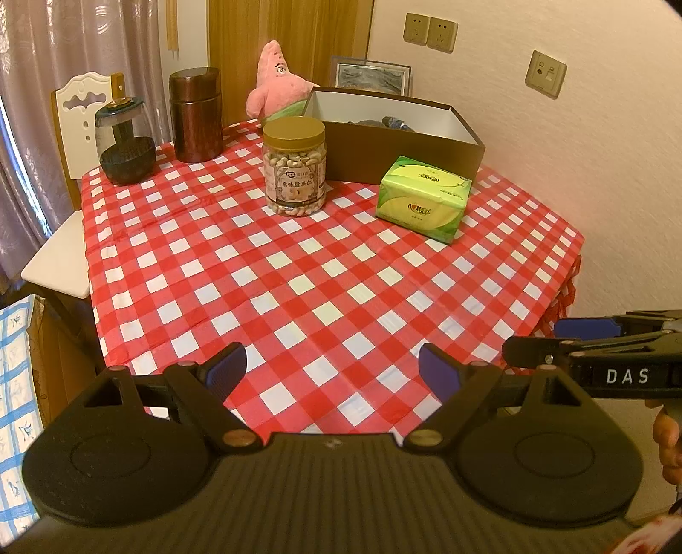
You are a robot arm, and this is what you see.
Prompt: Depth of the brown canister at (195, 114) from the viewer? (in mm) Format: JSON
Response: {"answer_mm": 536}

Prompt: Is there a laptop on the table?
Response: No, there is no laptop on the table.

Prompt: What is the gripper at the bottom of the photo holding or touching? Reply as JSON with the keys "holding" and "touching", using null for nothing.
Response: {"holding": null, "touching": null}

Prompt: Compute the depth of the white chair at (81, 128) in camera coordinates. (in mm) Format: JSON
Response: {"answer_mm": 757}

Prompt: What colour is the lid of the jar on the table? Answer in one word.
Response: Gold

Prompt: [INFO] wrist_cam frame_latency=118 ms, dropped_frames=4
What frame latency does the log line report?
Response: The log line reports a frame latency of 118 ms.

